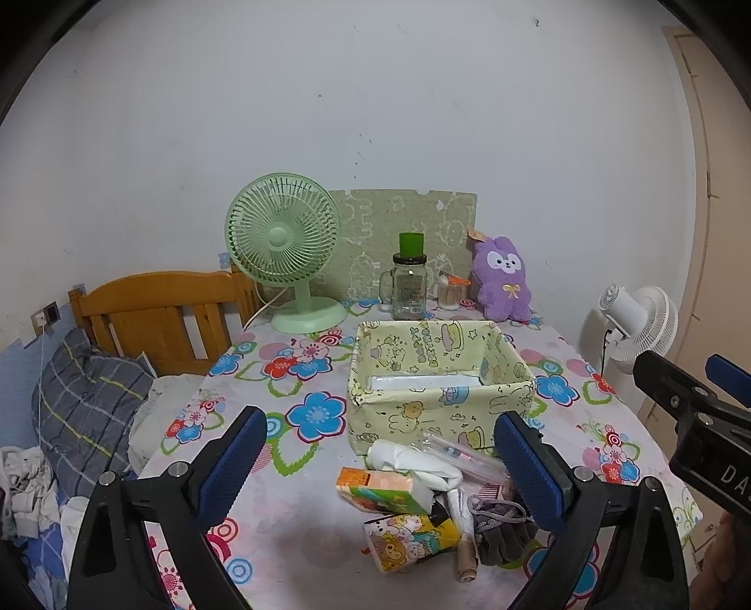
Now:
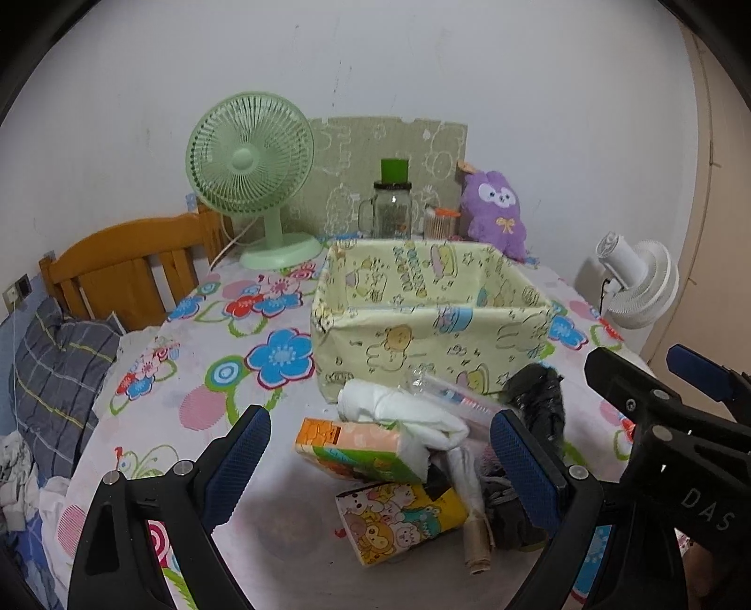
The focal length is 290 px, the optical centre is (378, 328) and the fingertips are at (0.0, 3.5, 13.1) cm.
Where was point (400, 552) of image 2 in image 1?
[410, 563]
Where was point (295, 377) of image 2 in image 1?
[329, 433]
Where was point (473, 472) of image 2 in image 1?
[466, 507]
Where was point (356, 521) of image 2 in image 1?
[378, 540]
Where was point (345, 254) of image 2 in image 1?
[370, 333]
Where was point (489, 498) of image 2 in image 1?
[478, 526]
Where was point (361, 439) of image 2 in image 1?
[385, 482]
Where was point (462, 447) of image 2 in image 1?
[459, 489]
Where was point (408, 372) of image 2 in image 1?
[419, 434]
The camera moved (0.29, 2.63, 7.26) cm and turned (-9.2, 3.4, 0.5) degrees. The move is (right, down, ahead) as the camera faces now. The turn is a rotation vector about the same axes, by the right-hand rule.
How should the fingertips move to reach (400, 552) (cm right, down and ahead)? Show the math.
Same point in image 1: (410, 563)
Lens distortion: too large to triangulate
Depth by eye ≈ 13.3 cm
Right of the camera ≈ 1.3 cm
Down from the camera ≈ 13.3 cm
From the fingertips = (right, down, depth) − fingertips = (1.3, 13.3, 13.3) − (0.0, 3.5, 13.1) = (1.3, 9.8, 0.2) cm
Between the fingers? no
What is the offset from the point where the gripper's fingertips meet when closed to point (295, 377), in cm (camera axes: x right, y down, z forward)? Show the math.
Same point in image 1: (329, 433)
Lens distortion: small
Without the rotation = (329, 433) rotated by (9.2, -3.4, -0.5) degrees = (314, 384)
Shift in x = 314 − 295 = 19 px
Pixels from centre = 314 − 378 = -64 px
Depth = (focal length × move right − pixels from centre × move ahead) / shift = (290 × 0.29 − (-64) × 7.26) / 19 = (84.1 − (-464.64)) / 19 = 548.74 / 19 = 28.9 cm
Right of the camera ≈ -8.7 cm
Down from the camera ≈ 5.1 cm
From the fingertips = (right, down, depth) − fingertips = (-8.7, 5.1, 28.9) − (0.0, 3.5, 13.1) = (-8.7, 1.6, 15.8) cm
Between the fingers? no
